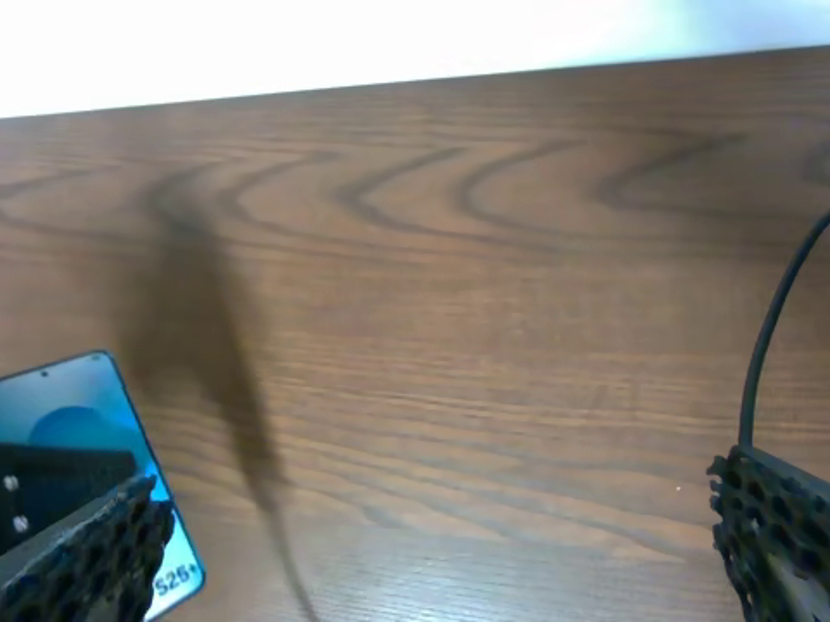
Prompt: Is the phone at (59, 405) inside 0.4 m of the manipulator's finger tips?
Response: yes

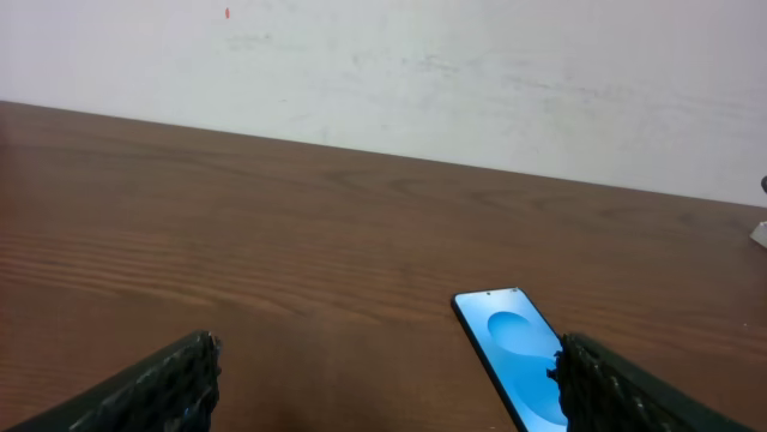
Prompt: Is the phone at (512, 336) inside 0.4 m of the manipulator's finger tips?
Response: yes

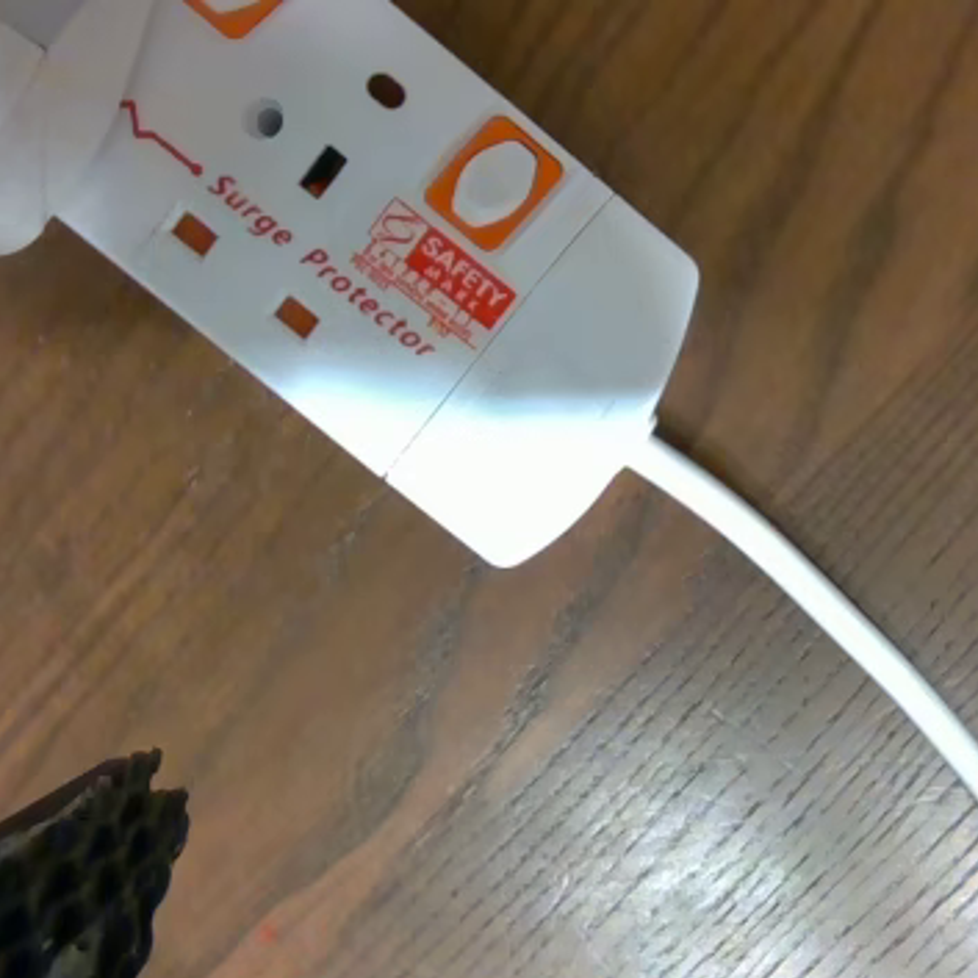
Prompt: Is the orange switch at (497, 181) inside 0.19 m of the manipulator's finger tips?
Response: yes

